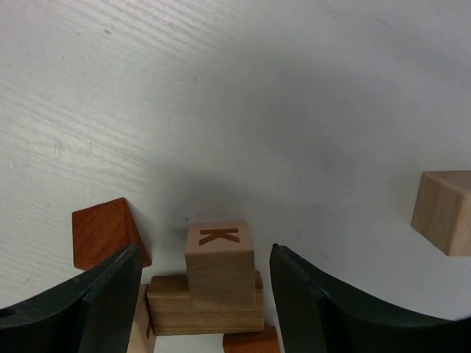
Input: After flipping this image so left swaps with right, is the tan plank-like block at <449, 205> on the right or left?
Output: left
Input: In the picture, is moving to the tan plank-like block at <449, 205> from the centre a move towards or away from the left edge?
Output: away from
